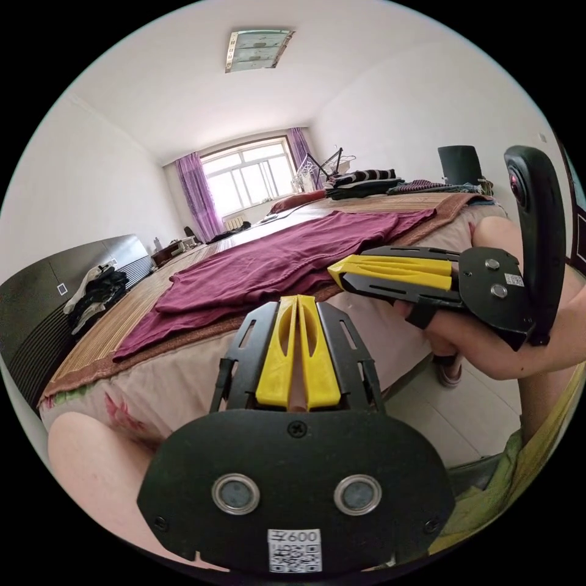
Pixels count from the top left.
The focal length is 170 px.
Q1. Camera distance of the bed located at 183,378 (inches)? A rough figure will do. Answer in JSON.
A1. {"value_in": 8}

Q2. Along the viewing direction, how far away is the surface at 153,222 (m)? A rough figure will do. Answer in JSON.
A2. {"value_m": 3.01}

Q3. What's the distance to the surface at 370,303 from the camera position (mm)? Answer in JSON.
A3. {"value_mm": 271}

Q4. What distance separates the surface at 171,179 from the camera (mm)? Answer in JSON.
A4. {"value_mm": 3863}

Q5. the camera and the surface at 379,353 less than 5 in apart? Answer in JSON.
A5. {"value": false}

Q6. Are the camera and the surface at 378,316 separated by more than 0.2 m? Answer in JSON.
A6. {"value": true}

